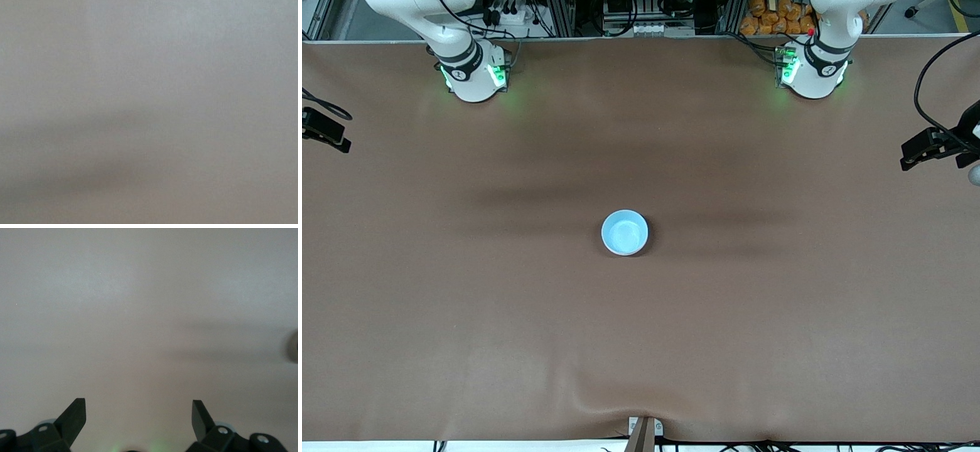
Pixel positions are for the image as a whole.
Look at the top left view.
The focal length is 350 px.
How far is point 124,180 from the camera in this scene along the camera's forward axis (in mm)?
635

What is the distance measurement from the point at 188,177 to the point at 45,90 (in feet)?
0.976

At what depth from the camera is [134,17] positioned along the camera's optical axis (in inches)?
23.07

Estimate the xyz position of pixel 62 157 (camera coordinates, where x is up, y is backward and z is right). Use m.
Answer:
(-0.085, -0.632, -0.159)

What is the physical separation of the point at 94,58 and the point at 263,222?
43.1 cm

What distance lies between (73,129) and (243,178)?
0.320 metres

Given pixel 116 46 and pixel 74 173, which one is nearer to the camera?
pixel 116 46

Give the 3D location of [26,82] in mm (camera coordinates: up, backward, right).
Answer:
(51, -611, -215)

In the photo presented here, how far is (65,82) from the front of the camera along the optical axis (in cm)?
60.8

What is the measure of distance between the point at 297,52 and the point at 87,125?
0.383m

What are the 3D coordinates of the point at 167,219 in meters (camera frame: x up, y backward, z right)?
(-0.201, -0.645, 0.034)

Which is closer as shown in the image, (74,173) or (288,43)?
(288,43)

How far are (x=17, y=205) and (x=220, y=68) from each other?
1.486 feet

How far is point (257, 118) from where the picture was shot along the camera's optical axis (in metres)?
0.606

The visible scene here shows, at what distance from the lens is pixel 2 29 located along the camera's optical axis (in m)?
0.597

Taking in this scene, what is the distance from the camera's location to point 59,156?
0.631m

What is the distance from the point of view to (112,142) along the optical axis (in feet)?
2.046

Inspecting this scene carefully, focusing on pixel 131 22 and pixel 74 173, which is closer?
pixel 131 22

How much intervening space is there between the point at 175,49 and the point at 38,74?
0.243 meters

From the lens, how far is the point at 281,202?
2.068 feet

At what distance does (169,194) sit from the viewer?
25.04 inches
